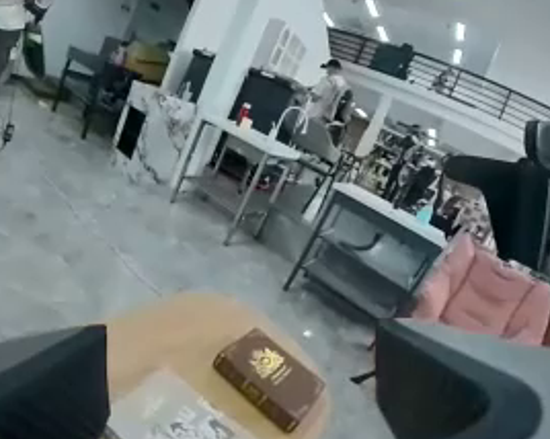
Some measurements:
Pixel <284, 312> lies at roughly 5.9 feet from the camera.
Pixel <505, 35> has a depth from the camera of 17.2 feet.
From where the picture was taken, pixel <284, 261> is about 7.9 feet away.
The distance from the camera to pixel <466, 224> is 9.3 feet.
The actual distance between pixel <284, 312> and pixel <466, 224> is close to 7.1 feet.
